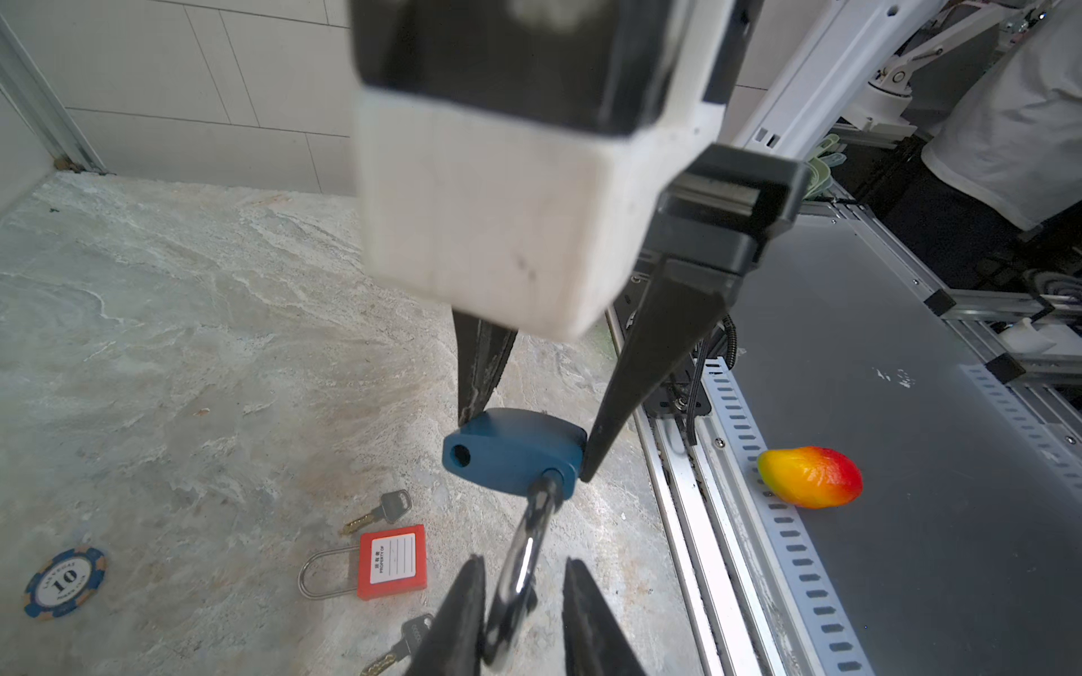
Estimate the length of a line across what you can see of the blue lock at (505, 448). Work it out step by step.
Real size ≈ 4.4 cm
Edge pixels: (446, 436), (580, 464)
Apparent size = √((580 − 446)² + (464 − 436)²) = 137 px
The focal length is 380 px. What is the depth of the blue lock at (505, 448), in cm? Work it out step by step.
Distance = focal length × real size / apparent size = 380 × 4.4 / 137 = 12.2 cm
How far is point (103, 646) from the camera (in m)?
0.237
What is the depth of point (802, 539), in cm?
33.4
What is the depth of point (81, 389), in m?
0.332
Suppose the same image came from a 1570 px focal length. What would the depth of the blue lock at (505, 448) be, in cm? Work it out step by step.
Distance = focal length × real size / apparent size = 1570 × 4.4 / 137 = 50.4 cm
